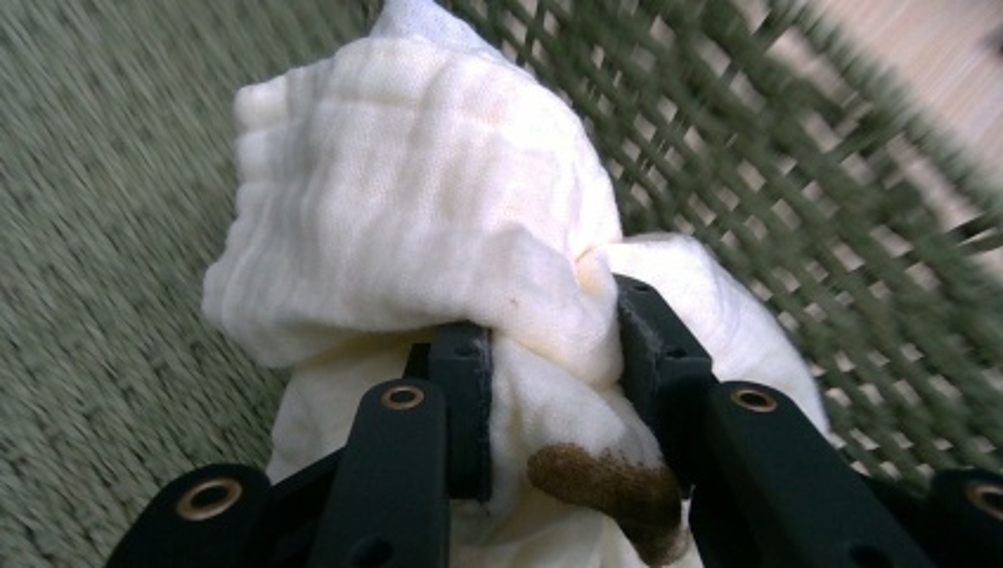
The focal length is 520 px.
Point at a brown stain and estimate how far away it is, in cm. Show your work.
Location: (632, 491)
Edges: (555, 445), (682, 533)
Span in pixels = √((682 - 555)² + (533 - 445)²) = 155 px
Actual span ≈ 2.3 cm
Depth = focal length × actual span / span in pixels = 520 × 2.3 / 155 = 7.7 cm
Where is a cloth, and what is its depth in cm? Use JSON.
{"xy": [426, 207], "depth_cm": 9.6}
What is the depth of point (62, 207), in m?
0.171
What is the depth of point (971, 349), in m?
0.111
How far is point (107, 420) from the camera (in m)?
0.157
